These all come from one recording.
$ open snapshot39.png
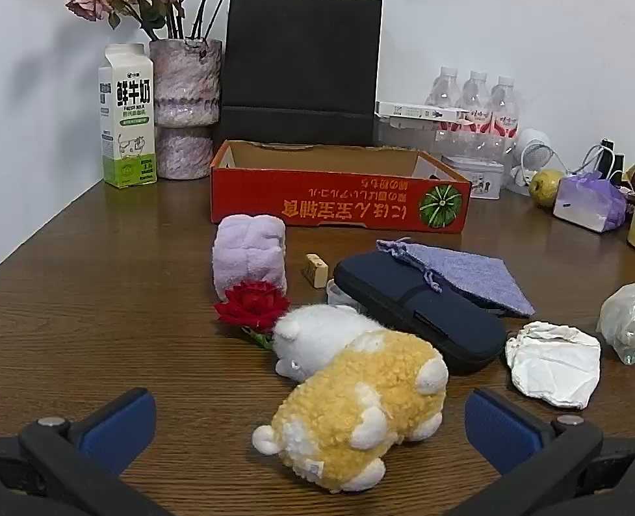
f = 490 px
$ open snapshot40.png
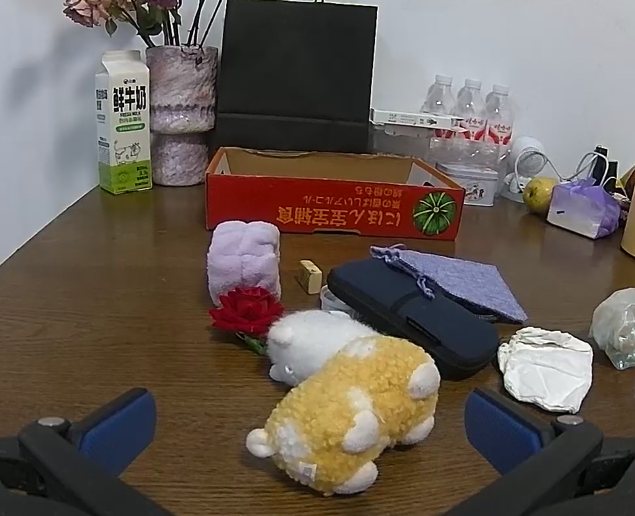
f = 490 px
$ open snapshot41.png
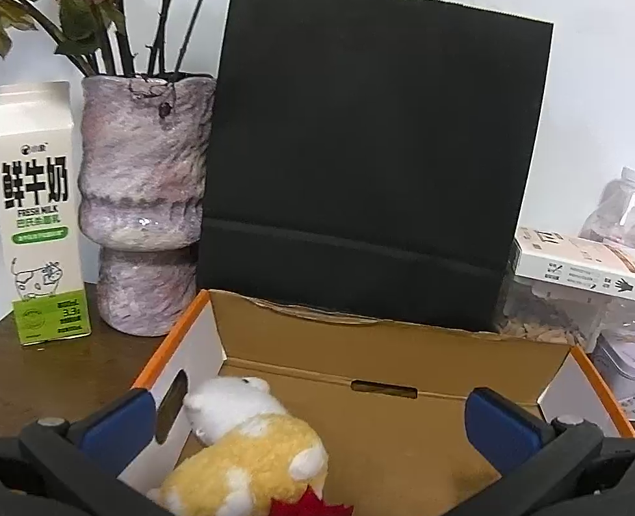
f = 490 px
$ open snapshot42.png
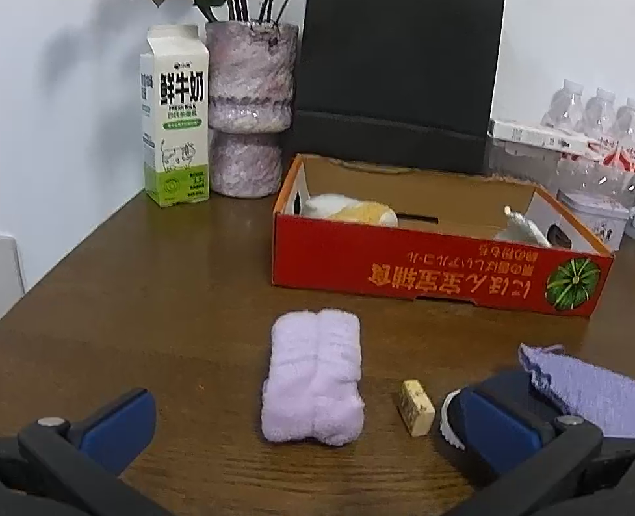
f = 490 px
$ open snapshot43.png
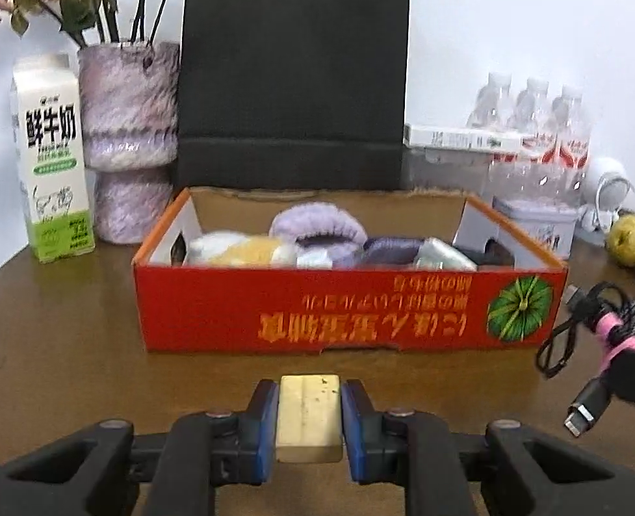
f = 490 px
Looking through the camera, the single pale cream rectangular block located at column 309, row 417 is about 13.2 cm away.
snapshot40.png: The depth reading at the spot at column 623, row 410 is 29.4 cm.
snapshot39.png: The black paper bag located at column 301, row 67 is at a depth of 75.2 cm.
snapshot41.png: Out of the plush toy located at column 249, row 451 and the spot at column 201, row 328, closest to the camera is the plush toy located at column 249, row 451.
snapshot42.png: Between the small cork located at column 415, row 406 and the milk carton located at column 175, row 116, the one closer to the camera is the small cork.
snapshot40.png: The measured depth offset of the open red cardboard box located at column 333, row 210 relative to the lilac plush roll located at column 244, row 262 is 22.3 cm.
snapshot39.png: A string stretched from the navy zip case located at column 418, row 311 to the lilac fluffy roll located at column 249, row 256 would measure 13.4 cm.
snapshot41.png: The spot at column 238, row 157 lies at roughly 37.7 cm from the camera.
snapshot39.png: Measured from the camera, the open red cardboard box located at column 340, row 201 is 59.0 cm away.
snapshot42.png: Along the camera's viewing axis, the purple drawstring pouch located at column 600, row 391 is 29.0 cm out.
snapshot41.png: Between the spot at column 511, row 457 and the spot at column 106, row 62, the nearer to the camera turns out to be the spot at column 511, row 457.
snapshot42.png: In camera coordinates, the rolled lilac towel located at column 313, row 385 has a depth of 25.7 cm.
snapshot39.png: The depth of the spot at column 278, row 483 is 22.7 cm.
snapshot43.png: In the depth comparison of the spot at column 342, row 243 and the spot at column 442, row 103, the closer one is the spot at column 342, row 243.
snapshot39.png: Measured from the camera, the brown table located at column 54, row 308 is 37.0 cm away.
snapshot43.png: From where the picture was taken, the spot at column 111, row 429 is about 8.8 cm away.
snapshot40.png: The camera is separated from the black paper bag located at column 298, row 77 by 76.1 cm.
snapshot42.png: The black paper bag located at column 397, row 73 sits 58.2 cm from the camera.
